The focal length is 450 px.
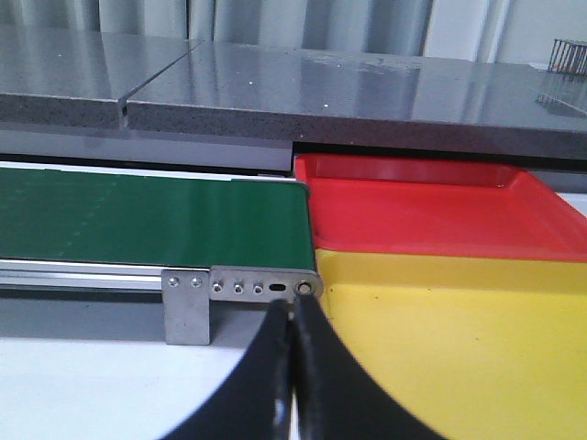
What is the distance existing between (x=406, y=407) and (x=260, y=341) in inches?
10.04

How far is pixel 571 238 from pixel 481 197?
131 millimetres

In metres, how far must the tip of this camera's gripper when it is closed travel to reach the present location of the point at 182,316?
0.237

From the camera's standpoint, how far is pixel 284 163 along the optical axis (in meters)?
0.641

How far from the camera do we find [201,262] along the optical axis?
1.061 ft

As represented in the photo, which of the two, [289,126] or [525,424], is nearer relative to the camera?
[525,424]

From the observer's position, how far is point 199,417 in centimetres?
6.6

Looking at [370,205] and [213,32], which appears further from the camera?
[213,32]

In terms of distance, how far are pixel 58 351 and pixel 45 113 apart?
371mm

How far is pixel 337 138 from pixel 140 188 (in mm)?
281

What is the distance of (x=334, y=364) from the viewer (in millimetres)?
81

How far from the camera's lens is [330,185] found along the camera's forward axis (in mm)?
618

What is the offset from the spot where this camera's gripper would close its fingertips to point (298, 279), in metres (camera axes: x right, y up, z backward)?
(0.002, -0.018, -0.204)

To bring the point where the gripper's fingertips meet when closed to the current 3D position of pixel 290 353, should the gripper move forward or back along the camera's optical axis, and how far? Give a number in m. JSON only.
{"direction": "back", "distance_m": 0.030}

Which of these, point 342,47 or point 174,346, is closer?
point 174,346

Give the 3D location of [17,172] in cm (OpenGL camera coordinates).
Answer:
(-26.0, 3.5, -43.5)

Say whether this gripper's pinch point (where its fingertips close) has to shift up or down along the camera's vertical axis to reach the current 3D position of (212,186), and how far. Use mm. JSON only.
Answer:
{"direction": "up", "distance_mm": 54}

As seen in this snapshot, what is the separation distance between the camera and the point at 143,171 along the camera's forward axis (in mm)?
624

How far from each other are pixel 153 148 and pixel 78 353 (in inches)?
13.78

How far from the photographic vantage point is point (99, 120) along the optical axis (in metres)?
0.591

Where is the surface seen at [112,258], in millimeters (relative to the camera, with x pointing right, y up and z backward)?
(-126, -34, -321)

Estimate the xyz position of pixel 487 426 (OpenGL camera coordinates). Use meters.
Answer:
(0.128, -0.141, -0.296)

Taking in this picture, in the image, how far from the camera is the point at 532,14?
1112 millimetres

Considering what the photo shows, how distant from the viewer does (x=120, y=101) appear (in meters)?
0.586

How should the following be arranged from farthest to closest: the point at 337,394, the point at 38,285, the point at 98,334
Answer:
the point at 98,334
the point at 38,285
the point at 337,394

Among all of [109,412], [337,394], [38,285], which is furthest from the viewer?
[38,285]

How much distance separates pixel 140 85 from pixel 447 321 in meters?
0.525
